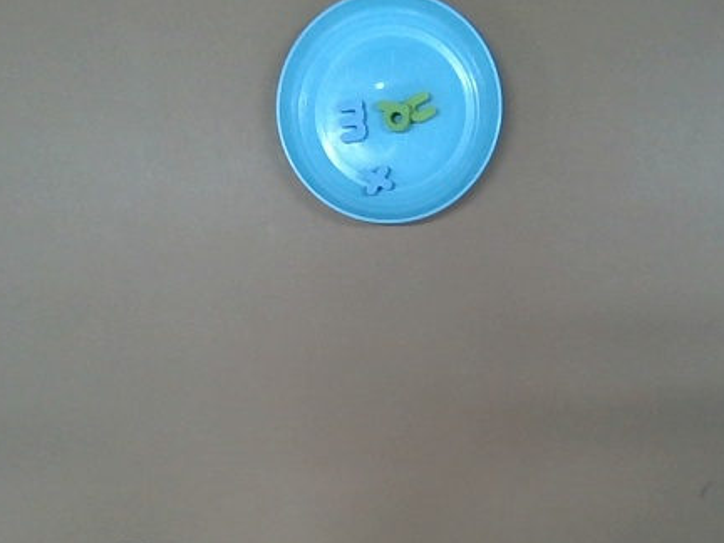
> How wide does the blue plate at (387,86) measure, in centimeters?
around 19.8 cm
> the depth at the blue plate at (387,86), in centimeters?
around 58.4 cm
